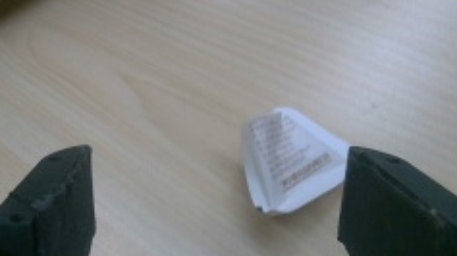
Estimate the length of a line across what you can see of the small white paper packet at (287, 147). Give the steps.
True size ~ 3.9 cm
Edge pixels: (272, 112), (311, 198)
Size in the image = sqrt((311 - 272)**2 + (198 - 112)**2) = 94 px
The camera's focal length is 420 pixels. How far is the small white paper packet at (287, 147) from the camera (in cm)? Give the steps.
Depth = focal length * true size / size in the image = 420 * 3.9 / 94 = 17.4 cm
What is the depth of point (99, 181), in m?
0.177
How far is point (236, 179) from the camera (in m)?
0.179
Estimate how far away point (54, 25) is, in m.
0.248
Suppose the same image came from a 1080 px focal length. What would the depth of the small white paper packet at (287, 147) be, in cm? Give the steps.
Depth = focal length * true size / size in the image = 1080 * 3.9 / 94 = 44.8 cm
